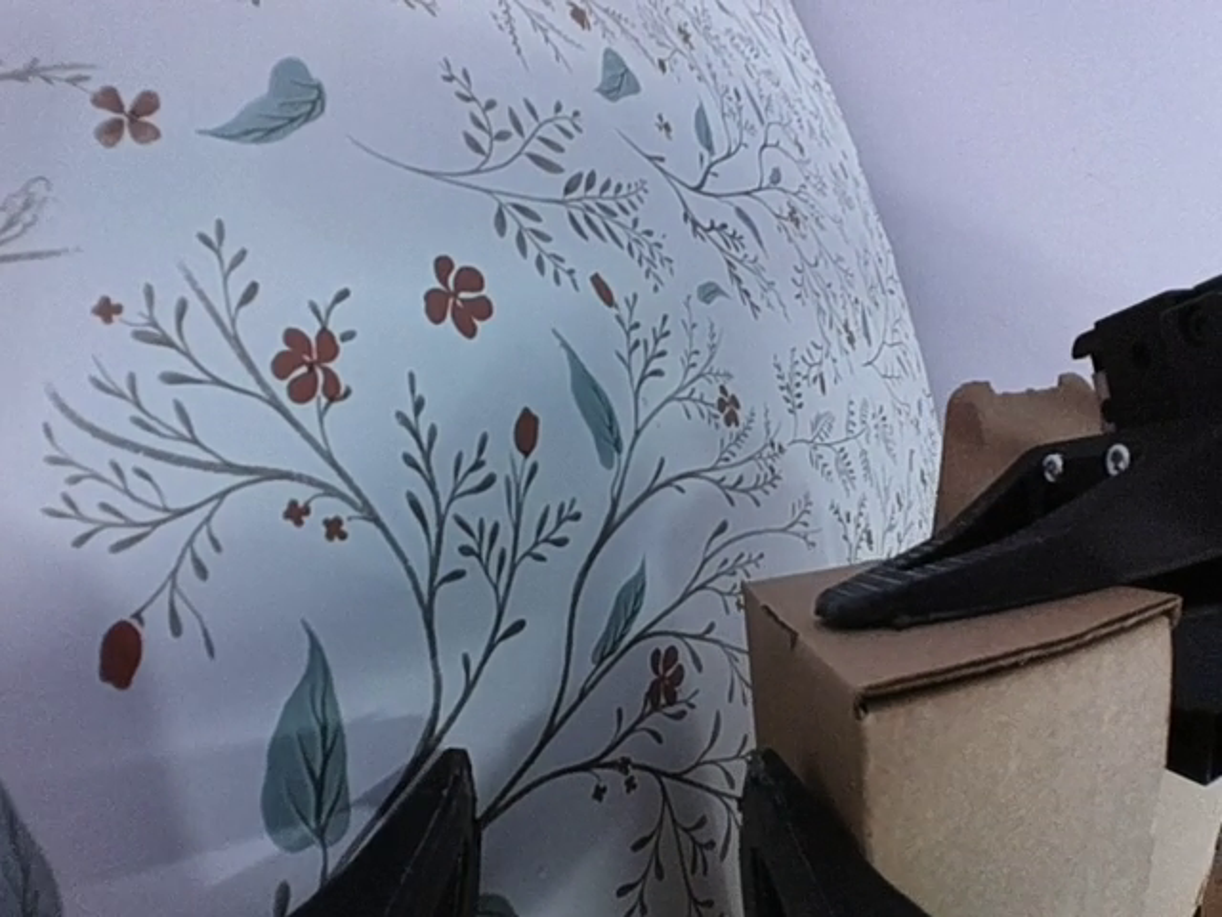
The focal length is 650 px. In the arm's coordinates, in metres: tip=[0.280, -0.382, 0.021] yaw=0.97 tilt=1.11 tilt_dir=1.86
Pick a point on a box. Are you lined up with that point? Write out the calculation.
Box: pixel (986, 753)
Spot straight below the gripper: (608, 784)
Offset right in the image: about 0.002 m
Offset up in the image: about 0.005 m
Image right, in the arm's axes = (cos(yaw), sin(yaw)) = (cos(0.97), sin(0.97)) = (0.565, 0.825)
Image up, in the arm's axes = (-sin(yaw), cos(yaw)) = (-0.825, 0.565)
Move = offset right * image right + offset up * image up = 0.002 * (0.565, 0.825) + 0.005 * (-0.825, 0.565) = (-0.003, 0.004) m
Goal = tip + move = (0.280, -0.382) + (-0.003, 0.004) = (0.277, -0.378) m
Length of the move = sqrt((-0.003)^2 + 0.004^2) = 0.005 m
Lined up (within 0.02 m)? 0.005 < 0.02, so yes
